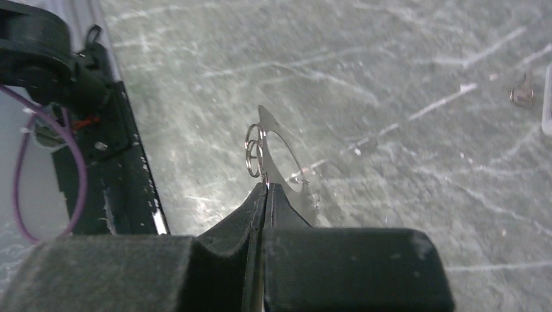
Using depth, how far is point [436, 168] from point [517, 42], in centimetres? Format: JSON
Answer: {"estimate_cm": 21.0}
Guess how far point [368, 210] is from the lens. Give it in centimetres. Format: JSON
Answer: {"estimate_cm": 32.9}
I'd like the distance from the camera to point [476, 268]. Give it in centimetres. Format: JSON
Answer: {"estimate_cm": 29.7}
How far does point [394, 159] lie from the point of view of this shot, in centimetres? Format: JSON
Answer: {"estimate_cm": 34.3}
